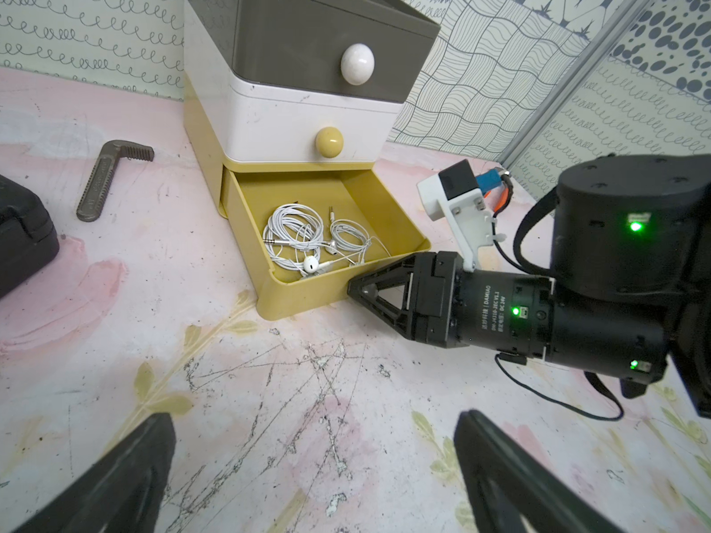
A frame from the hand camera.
Input: how far to the white knob near (357, 60) from the fingertips
In metres, please.
Output: 0.254 metres
